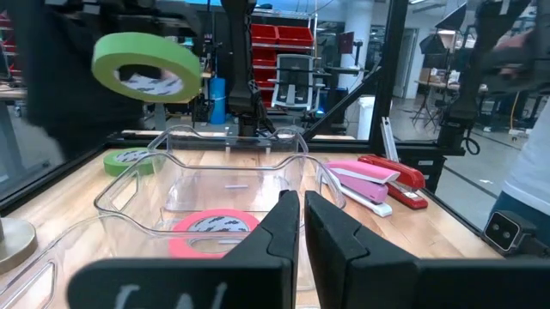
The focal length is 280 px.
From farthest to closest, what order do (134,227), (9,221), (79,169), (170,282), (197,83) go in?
(79,169) > (9,221) > (197,83) > (134,227) > (170,282)

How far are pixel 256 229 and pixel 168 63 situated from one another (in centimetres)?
28.1

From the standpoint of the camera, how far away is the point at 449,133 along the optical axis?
0.814 metres

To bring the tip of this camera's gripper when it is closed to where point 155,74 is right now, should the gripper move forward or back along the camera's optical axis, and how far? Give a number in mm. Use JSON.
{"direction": "forward", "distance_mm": 211}

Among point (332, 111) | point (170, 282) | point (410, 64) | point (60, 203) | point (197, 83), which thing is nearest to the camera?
point (170, 282)

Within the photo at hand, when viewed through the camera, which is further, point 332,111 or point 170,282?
point 332,111

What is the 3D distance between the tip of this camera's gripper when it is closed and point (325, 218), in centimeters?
3.1

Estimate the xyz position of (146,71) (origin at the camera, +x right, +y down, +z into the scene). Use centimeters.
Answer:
(-15.0, -9.8, 31.6)

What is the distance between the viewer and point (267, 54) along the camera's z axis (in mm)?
3397

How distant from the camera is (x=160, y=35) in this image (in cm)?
35.1

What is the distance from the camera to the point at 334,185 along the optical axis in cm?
33.0

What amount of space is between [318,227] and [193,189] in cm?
45.6

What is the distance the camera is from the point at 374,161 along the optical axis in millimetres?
591

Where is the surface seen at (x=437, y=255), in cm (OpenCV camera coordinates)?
(22.2, 13.5, 38.1)

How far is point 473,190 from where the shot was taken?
8.378 feet

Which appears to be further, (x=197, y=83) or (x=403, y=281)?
(x=197, y=83)

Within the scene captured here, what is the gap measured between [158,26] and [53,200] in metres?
0.356

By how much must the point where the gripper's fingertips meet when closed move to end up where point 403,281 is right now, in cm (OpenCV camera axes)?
(0.7, -0.2, -7.2)

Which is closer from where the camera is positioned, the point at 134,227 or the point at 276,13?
the point at 134,227

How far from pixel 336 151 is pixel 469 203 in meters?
2.135

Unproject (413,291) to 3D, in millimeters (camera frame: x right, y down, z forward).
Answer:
(18, 17, 36)

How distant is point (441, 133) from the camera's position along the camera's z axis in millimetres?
825

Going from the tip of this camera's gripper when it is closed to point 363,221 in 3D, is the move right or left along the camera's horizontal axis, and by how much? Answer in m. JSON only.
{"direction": "right", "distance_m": 0.132}

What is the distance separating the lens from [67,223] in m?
0.409

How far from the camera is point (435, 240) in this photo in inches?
16.31

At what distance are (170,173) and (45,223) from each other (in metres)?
0.189

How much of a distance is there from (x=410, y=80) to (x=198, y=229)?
174.47 inches
